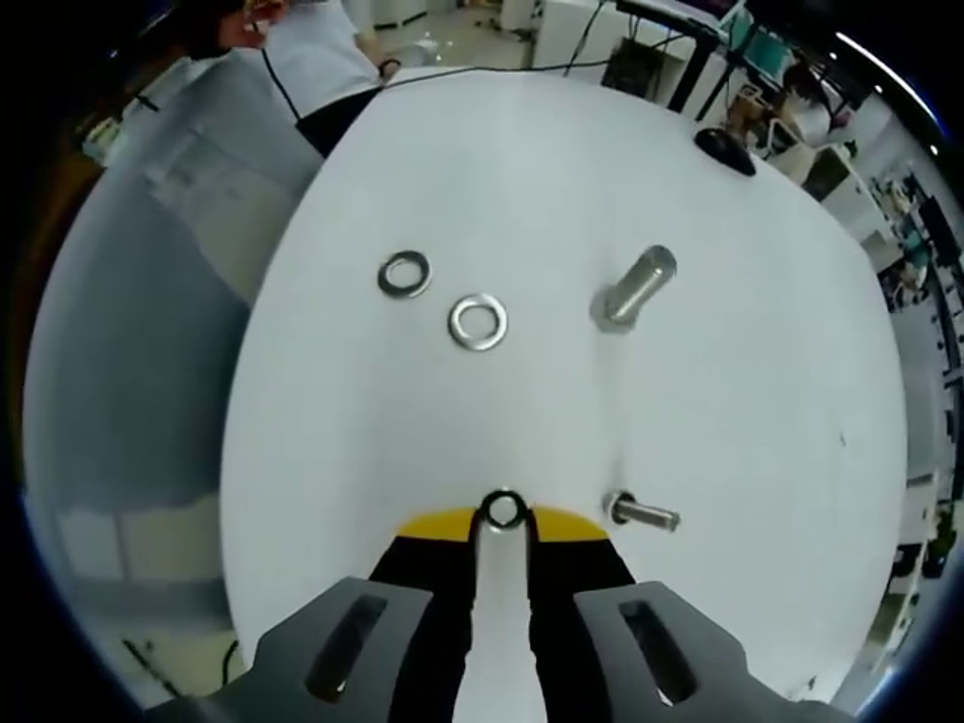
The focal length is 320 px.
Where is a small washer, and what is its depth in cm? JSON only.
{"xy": [487, 302], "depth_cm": 19.2}
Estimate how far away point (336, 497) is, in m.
0.16
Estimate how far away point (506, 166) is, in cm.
22.9
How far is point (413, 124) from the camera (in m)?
0.24
